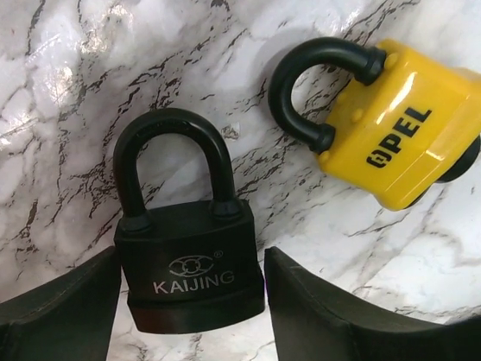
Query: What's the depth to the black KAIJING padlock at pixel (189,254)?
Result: approx. 4.8 inches
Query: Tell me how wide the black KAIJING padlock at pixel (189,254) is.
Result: approx. 2.0 inches
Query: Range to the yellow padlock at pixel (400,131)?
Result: approx. 4.1 inches
